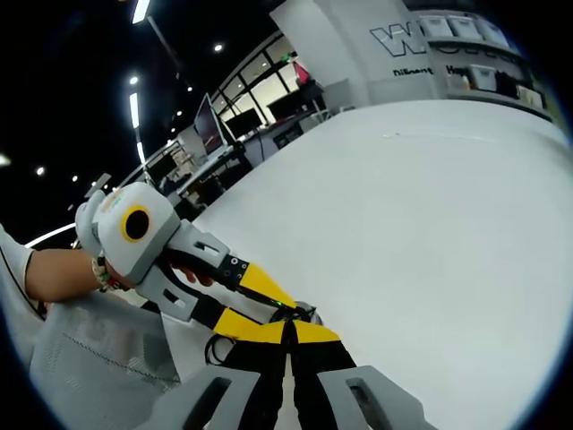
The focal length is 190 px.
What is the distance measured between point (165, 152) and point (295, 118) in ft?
14.297

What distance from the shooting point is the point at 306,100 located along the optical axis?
2.002 metres

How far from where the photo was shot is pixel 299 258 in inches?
8.28

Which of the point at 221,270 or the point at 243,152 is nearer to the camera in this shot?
the point at 221,270

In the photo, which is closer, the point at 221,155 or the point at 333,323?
the point at 333,323

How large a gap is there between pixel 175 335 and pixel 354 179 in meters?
0.356

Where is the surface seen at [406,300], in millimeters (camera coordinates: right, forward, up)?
(90, 116, -55)

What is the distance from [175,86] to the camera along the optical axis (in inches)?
97.81

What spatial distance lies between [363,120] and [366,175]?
18.25 inches

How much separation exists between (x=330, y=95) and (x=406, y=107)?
5.690 ft

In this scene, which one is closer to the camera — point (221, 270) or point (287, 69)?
point (221, 270)

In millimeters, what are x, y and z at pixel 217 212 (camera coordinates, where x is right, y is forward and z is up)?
(-193, 485, 42)

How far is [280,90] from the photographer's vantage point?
2927 mm

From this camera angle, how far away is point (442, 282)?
0.352 ft

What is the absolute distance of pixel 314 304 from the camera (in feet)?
0.512

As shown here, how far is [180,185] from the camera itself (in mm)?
758

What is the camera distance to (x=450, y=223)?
0.138 m
